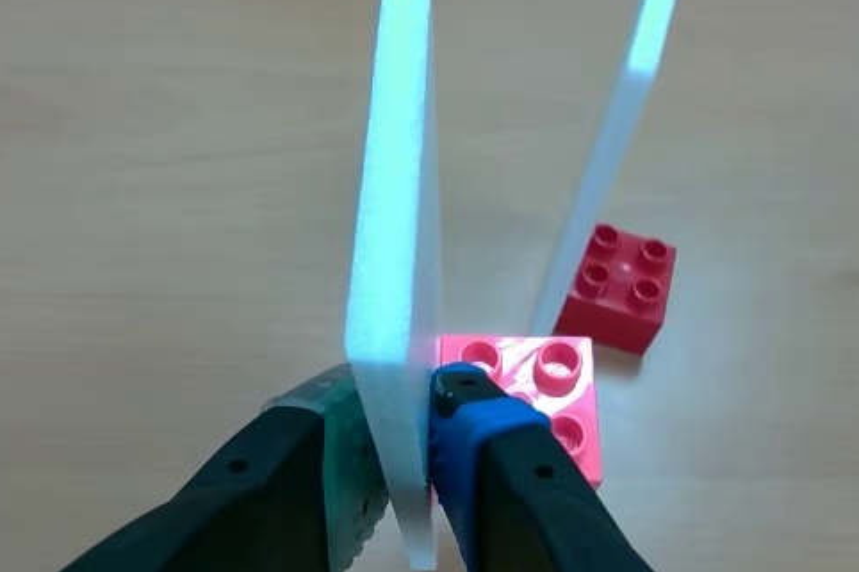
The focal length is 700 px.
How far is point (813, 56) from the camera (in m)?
0.32
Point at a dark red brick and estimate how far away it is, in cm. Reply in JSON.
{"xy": [615, 282], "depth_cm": 21.9}
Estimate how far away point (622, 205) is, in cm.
26.3
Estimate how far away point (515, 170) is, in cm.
26.8
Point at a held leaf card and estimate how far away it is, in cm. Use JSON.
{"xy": [396, 198], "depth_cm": 7.7}
